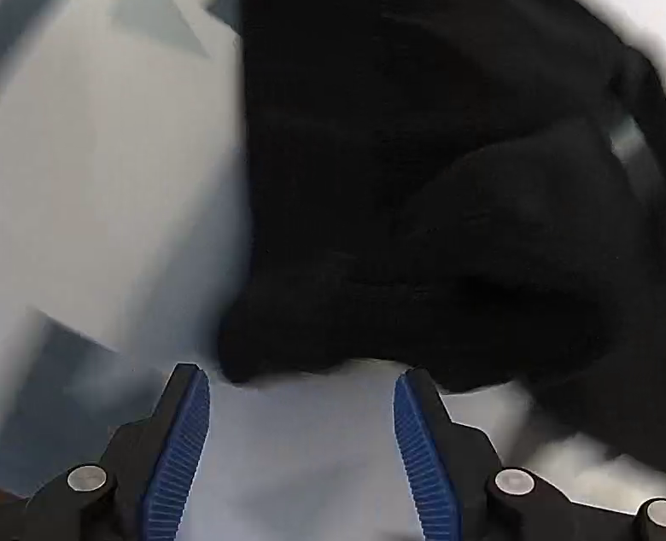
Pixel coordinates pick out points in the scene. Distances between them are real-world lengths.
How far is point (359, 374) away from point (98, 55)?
0.631 ft

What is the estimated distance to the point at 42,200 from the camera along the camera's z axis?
18.3 centimetres

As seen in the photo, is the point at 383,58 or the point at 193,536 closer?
the point at 193,536

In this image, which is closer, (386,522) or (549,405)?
(386,522)

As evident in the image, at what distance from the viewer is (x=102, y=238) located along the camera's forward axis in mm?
194

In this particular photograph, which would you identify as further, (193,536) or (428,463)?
(193,536)

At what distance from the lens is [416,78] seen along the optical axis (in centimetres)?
25.6

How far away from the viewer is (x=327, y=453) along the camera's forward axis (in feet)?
0.72

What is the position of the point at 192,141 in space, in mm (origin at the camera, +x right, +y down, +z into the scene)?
(-64, -59, 229)

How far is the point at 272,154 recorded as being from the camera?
23.0 centimetres

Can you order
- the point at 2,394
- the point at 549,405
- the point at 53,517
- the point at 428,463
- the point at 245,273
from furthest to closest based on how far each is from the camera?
1. the point at 549,405
2. the point at 245,273
3. the point at 2,394
4. the point at 428,463
5. the point at 53,517

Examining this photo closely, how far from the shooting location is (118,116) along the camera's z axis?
21.2 centimetres

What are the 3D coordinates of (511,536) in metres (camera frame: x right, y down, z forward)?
(0.027, 0.040, 0.068)

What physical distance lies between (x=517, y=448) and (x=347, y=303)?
0.596 feet

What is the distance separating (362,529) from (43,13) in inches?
11.14

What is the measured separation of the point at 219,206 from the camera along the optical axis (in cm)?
22.5

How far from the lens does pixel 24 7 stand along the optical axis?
0.19 metres

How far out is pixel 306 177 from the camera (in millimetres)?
230

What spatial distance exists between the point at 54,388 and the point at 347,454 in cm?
12.6

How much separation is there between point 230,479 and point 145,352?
0.198 ft

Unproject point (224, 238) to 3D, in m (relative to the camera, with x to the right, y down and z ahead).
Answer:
(-0.046, -0.014, 0.222)

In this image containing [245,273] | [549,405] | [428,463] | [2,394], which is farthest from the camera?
[549,405]
